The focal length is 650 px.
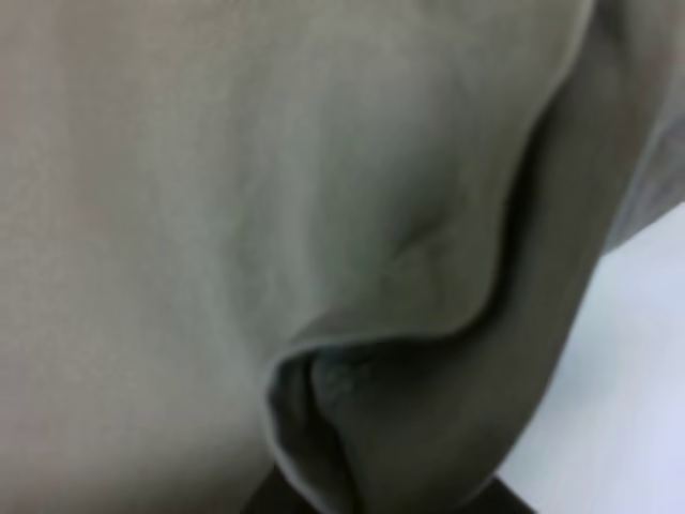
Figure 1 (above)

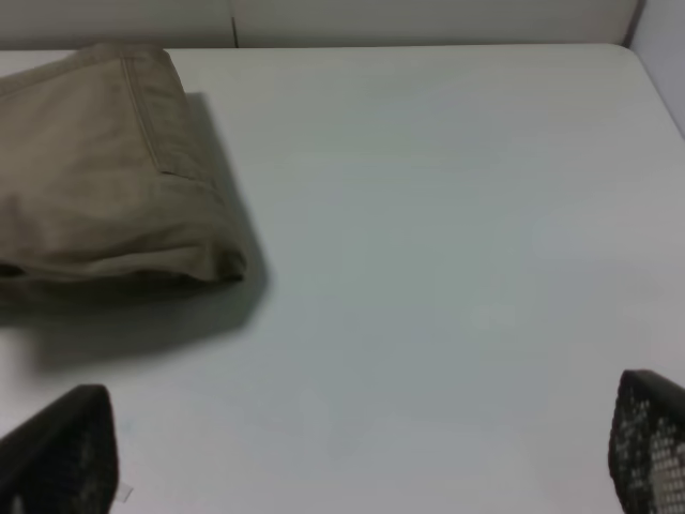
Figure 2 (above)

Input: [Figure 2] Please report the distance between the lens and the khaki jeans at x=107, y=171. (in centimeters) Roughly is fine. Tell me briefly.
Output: About 45cm.
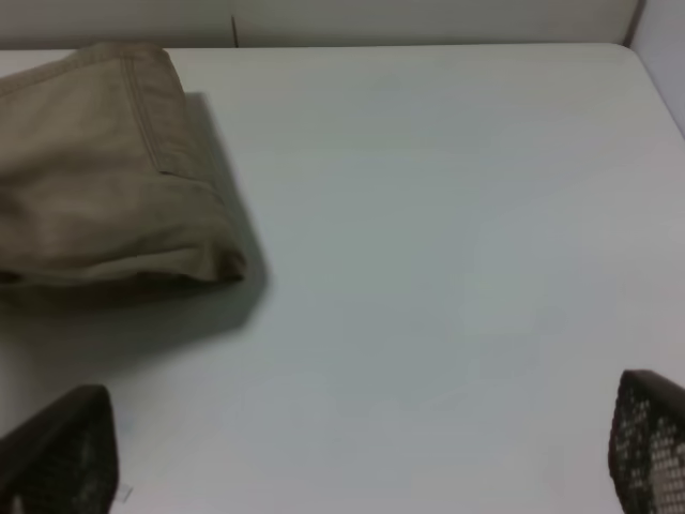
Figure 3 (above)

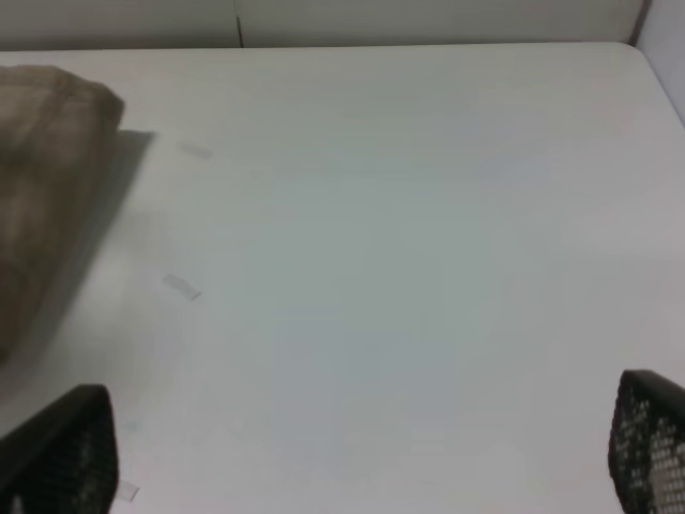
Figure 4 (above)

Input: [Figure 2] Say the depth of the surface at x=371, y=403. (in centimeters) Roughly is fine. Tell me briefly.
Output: 41cm from the camera.
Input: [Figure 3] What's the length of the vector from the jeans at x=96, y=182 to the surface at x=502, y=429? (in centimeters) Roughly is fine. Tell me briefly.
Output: ~31cm
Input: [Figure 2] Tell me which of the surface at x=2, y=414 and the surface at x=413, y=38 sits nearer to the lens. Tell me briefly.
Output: the surface at x=2, y=414
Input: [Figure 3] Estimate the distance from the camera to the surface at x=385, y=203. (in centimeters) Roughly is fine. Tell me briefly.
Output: 53cm, roughly.
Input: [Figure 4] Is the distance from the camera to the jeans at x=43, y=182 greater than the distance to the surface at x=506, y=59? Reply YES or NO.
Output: NO
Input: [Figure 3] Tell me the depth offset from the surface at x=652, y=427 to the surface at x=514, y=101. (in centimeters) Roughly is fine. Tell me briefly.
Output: 52cm, approximately.
